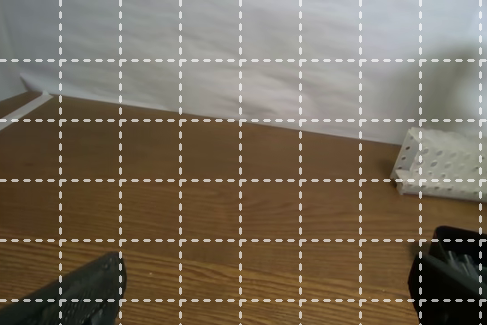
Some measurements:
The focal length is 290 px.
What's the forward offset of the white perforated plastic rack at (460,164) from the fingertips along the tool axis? 32.7cm
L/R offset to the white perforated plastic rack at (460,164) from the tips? right 28.4cm
